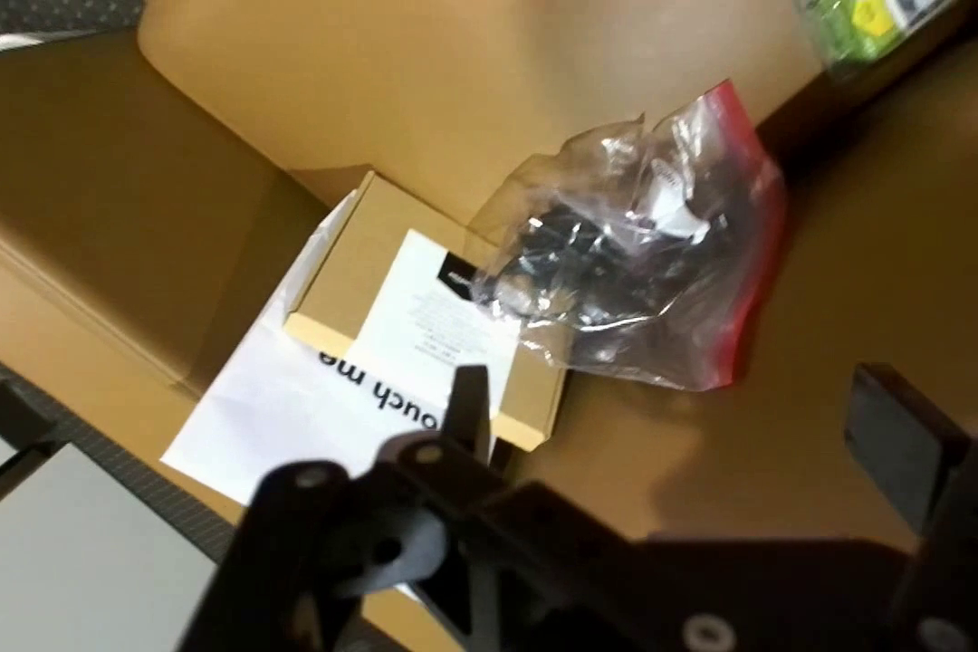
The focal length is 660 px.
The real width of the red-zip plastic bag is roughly twenty-five centimetres.
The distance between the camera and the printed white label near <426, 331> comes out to fifty-five centimetres.
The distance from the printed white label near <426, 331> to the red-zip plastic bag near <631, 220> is nineteen centimetres.
